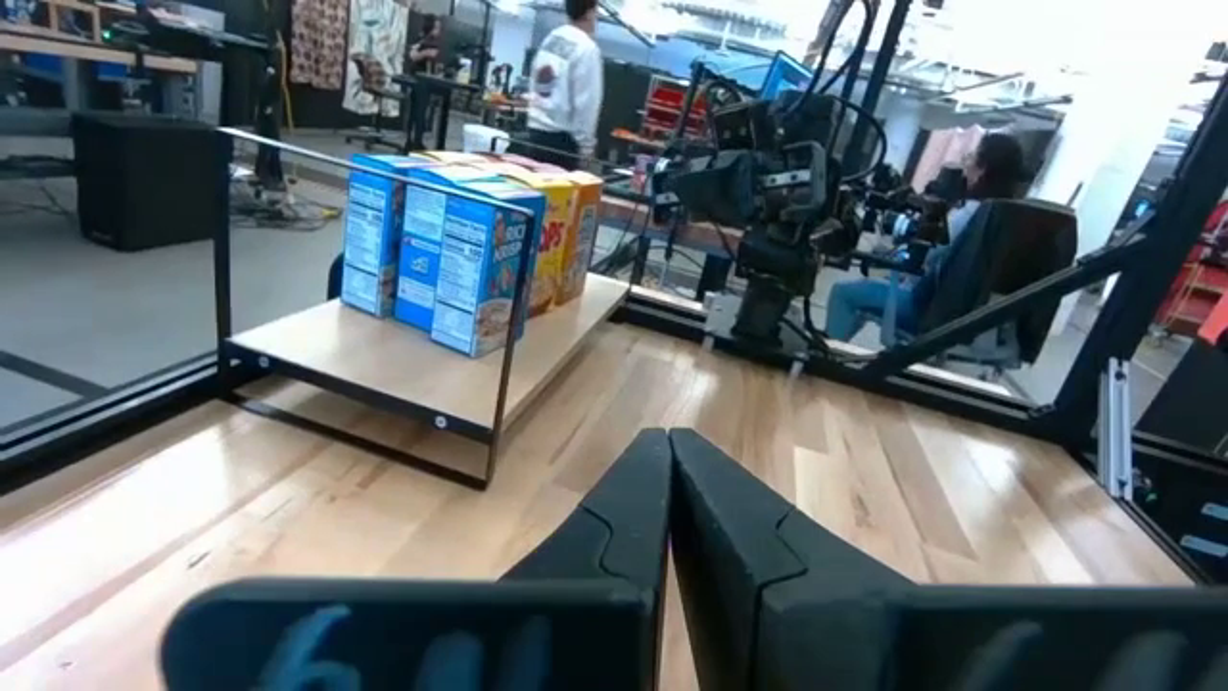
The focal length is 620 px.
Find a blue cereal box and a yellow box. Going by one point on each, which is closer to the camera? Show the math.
Blue cereal box: pixel (484, 231), depth ≈ 43.4 cm
Yellow box: pixel (586, 200), depth ≈ 60.7 cm
Comparison: 43.4 < 60.7
Answer: blue cereal box
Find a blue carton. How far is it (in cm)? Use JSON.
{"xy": [377, 192], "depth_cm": 46.3}
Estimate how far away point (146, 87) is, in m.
3.22
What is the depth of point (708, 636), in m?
0.08
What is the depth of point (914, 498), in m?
0.51
